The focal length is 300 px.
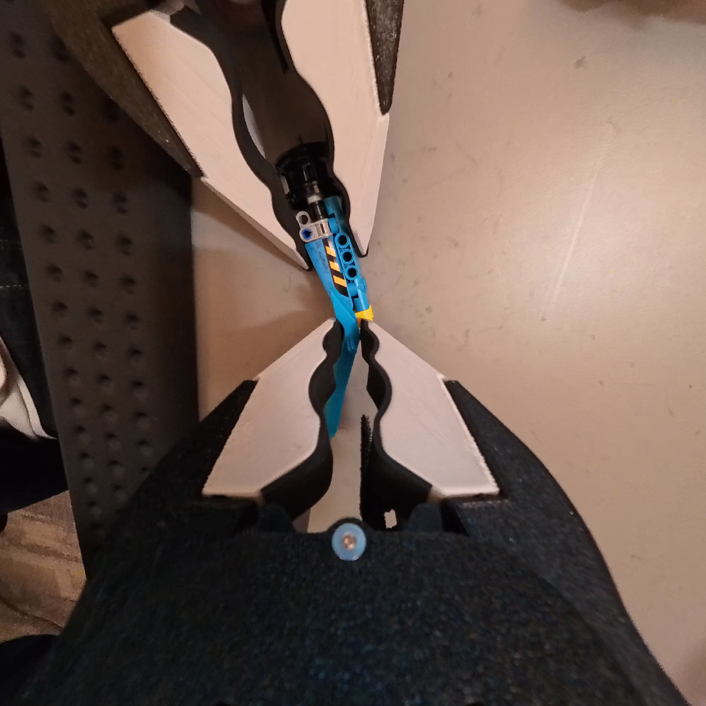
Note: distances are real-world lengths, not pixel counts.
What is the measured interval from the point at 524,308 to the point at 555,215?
0.159ft

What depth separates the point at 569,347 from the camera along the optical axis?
0.557 feet

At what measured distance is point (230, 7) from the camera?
4.30 inches

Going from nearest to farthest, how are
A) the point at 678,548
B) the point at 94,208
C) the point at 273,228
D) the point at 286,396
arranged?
the point at 286,396 < the point at 273,228 < the point at 94,208 < the point at 678,548

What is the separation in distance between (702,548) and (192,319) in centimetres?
36.4

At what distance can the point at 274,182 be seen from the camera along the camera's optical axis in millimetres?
124

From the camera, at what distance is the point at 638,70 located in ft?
0.436

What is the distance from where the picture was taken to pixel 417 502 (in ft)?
0.218

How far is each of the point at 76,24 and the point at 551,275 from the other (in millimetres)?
205

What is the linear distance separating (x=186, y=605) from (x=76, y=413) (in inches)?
8.91

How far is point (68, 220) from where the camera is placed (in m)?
0.164

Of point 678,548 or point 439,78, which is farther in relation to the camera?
point 678,548

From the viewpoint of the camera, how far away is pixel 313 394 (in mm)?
91

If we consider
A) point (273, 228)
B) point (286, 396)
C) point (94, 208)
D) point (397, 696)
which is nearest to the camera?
point (397, 696)

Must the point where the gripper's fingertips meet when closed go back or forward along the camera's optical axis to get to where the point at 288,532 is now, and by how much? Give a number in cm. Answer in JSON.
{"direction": "back", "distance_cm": 9.9}

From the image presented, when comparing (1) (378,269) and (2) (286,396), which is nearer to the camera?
(2) (286,396)

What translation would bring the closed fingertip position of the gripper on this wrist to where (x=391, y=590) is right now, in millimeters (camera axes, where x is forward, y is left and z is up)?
(-107, -7, -52)

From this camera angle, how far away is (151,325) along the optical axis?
6.97 inches

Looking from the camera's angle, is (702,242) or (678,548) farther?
(678,548)

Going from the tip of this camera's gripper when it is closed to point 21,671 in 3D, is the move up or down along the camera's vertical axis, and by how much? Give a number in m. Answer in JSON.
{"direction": "down", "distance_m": 0.197}

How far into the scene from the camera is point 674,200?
5.69 inches

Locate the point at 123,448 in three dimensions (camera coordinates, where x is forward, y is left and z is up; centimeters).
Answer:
(20.5, 15.9, -6.6)

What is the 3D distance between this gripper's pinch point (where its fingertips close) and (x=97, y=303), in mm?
154

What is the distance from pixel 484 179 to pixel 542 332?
3.52 inches

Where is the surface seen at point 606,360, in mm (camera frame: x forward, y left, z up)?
(169, -145, -4)

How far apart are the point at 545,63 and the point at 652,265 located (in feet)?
0.366

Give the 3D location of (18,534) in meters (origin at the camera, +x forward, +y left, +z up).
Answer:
(1.435, 1.622, -0.879)
